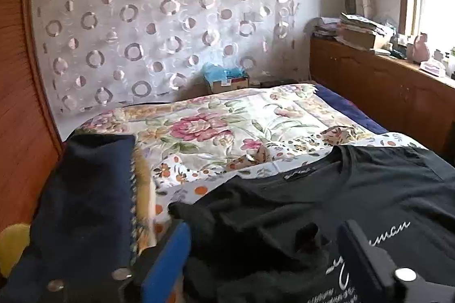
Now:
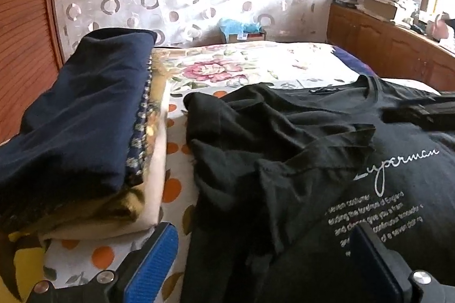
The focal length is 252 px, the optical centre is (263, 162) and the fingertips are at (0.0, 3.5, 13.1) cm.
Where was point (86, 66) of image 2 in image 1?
[76, 191]
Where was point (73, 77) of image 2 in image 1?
[67, 200]
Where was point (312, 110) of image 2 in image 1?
[284, 204]
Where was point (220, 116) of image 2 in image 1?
[199, 231]
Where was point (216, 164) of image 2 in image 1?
[199, 280]
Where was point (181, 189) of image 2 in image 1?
[176, 299]
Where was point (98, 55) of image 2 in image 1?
[84, 179]
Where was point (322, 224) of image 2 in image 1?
out of view
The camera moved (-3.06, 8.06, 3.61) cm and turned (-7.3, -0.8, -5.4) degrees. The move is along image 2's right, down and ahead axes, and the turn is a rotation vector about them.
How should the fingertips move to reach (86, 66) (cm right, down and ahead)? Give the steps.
In image 1: (76, 191)
Lens distortion: too large to triangulate
Depth ≈ 20.7 cm
Right of the camera ≈ -19.0 cm
Down from the camera ≈ -10.4 cm
From the fingertips = (right, down, depth) - fingertips = (-19.0, -10.4, 20.7) - (0.0, 3.5, 13.1) = (-19.0, -13.9, 7.6) cm
Between the fingers? no
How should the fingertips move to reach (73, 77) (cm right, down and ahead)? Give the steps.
In image 1: (67, 200)
Lens distortion: too large to triangulate
Depth ≈ 20.0 cm
Right of the camera ≈ -20.1 cm
Down from the camera ≈ -9.1 cm
From the fingertips = (right, down, depth) - fingertips = (-20.1, -9.1, 20.0) - (0.0, 3.5, 13.1) = (-20.1, -12.6, 6.9) cm
Between the fingers? no
